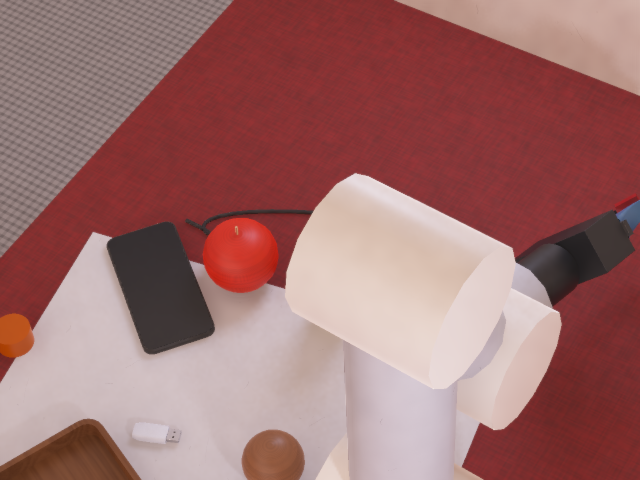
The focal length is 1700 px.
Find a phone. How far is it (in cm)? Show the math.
Pixel: (160, 288)
Edge pixels: (125, 300), (194, 275)
Apparent span = √((194 - 125)² + (300 - 275)²) = 73 px
Real span ≈ 7.3 cm
Depth = focal length × real span / apparent span = 1700 × 7.3 / 73 = 170.0 cm
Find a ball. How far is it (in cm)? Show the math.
Pixel: (273, 457)
Edge pixels: (243, 454), (303, 454)
Apparent span = 303 - 243 = 60 px
Real span ≈ 5.3 cm
Depth = focal length × real span / apparent span = 1700 × 5.3 / 60 = 150.2 cm
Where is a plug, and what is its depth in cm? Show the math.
Pixel: (155, 433)
Edge pixels: (133, 430), (180, 436)
Apparent span = √((180 - 133)² + (436 - 430)²) = 47 px
Real span ≈ 4.4 cm
Depth = focal length × real span / apparent span = 1700 × 4.4 / 47 = 159.1 cm
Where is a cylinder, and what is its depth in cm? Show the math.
Pixel: (15, 335)
Edge pixels: (17, 314), (17, 356)
Apparent span = 356 - 314 = 42 px
Real span ≈ 4.1 cm
Depth = focal length × real span / apparent span = 1700 × 4.1 / 42 = 166.0 cm
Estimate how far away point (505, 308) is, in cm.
136.6
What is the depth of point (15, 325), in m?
1.642
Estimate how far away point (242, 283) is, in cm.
163.9
